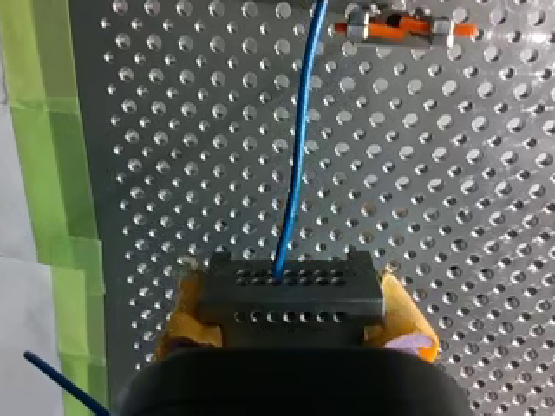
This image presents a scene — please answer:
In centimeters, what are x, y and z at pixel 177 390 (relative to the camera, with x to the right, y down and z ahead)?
(-1.5, 2.8, 7.9)

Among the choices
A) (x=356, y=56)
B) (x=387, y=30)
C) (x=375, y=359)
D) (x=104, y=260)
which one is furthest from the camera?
(x=104, y=260)

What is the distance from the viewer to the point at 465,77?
0.305m

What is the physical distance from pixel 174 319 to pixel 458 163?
0.245 metres

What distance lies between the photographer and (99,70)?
0.338 metres

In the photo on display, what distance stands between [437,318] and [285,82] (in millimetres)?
192

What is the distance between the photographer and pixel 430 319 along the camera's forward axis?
36.4 cm

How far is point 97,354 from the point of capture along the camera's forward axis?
0.422m

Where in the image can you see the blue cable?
[297, 139]

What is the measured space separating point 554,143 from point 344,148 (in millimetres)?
123

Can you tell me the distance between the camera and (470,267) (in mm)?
346

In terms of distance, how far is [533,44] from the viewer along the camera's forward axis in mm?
293

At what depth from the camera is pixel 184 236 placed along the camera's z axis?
371mm

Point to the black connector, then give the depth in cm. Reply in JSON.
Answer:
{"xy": [290, 293], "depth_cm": 12.5}

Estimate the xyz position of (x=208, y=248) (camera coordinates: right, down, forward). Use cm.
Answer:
(-4.9, 2.9, 37.1)

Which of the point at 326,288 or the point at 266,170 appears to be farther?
the point at 266,170

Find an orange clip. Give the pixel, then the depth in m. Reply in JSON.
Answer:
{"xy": [401, 28], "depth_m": 0.153}

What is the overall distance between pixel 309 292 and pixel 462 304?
263 millimetres

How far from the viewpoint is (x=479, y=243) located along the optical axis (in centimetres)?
33.9

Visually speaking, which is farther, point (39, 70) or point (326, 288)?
point (39, 70)
